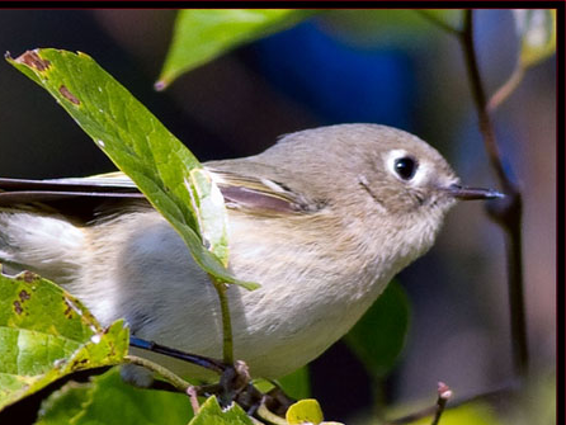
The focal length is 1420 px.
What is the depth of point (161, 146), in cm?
21.0
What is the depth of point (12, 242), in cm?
27.8
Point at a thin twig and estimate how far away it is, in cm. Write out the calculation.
Position in the image: (501, 207)
Endpoints: (468, 9), (527, 374)
Size in pixels = sqrt((527 - 468)^2 + (374 - 9)^2) = 370 px
Actual size ≈ 6.7 cm
Depth = focal length * actual size / size in pixels = 1420 * 6.7 / 370 = 25.7 cm
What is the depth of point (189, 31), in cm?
25.7
